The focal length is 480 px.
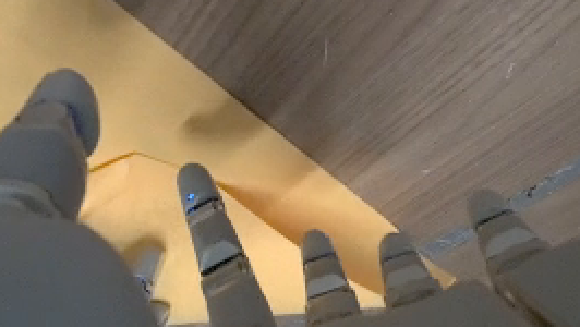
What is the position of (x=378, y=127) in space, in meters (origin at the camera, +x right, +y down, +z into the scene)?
(0.047, -0.017, 0.281)

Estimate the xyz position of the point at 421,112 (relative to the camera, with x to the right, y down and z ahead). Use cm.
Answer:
(6.9, -2.5, 27.8)

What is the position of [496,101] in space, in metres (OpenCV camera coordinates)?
(0.109, -0.030, 0.283)

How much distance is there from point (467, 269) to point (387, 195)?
0.14 m

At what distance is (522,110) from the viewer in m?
0.29

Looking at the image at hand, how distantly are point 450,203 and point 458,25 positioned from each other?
14.0 cm

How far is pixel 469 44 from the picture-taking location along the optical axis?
251mm

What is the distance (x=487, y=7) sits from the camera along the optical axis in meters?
0.24

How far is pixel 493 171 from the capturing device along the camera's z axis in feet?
1.09

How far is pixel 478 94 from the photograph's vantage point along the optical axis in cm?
27.8

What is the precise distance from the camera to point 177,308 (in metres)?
0.39

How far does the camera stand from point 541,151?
0.33 meters

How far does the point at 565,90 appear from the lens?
0.29m

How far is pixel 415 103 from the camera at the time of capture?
27.2 centimetres

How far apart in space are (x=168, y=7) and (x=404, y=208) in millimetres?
209
